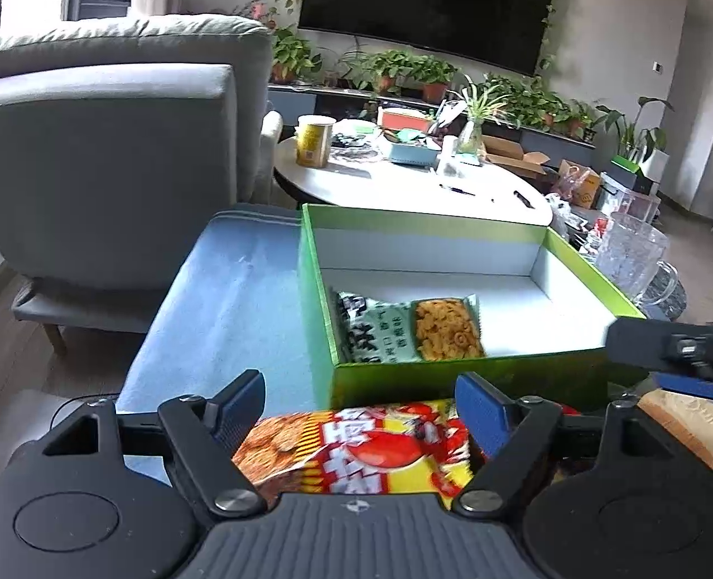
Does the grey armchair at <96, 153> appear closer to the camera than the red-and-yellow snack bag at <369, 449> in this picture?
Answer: No
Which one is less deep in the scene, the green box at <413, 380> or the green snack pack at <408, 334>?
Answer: The green box
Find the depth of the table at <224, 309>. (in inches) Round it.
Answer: 13 inches
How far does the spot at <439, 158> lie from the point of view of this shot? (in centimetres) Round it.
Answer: 122 centimetres
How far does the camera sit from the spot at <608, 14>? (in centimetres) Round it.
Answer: 215 centimetres
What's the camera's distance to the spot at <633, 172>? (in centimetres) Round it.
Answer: 226 centimetres
